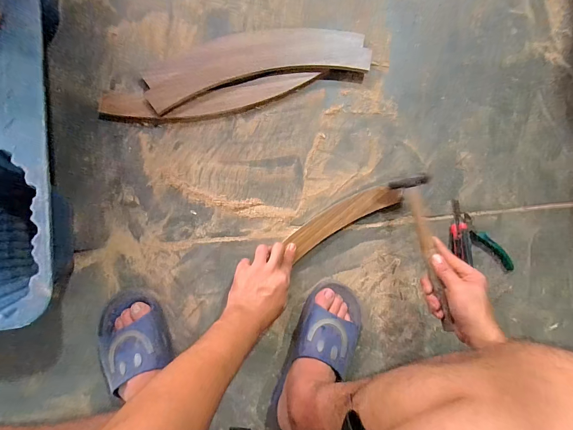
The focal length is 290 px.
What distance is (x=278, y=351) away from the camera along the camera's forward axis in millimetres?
565

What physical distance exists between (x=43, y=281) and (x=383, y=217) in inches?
22.61

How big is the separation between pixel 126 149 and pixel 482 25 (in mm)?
777

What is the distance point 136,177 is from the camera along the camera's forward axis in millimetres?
561

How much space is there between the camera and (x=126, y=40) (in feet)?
1.862

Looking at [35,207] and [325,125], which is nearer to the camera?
[35,207]

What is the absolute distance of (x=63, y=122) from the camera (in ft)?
1.788

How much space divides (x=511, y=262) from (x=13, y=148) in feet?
2.934

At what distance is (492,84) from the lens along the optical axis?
2.052 feet

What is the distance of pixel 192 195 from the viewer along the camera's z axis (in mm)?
565

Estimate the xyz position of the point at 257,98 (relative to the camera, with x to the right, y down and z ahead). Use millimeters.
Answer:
(-57, -232, 581)

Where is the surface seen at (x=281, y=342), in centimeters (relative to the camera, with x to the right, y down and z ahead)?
(-0.9, 24.6, 56.6)

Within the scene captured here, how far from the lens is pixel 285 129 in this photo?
58.3 cm

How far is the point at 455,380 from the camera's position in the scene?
0.221 m

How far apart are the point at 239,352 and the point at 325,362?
18.7 cm

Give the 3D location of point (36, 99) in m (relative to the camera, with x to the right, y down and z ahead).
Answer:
(-0.355, -0.164, 0.416)

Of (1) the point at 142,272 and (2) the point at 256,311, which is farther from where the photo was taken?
(1) the point at 142,272

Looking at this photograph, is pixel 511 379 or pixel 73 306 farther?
pixel 73 306

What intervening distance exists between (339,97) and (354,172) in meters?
0.156

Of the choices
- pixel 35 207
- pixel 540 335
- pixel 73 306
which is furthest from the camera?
pixel 540 335

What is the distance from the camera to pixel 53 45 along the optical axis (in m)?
0.542

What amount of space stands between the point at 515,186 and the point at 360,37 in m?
0.455

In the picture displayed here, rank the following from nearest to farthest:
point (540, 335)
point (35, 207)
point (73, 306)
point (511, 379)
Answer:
1. point (511, 379)
2. point (35, 207)
3. point (73, 306)
4. point (540, 335)
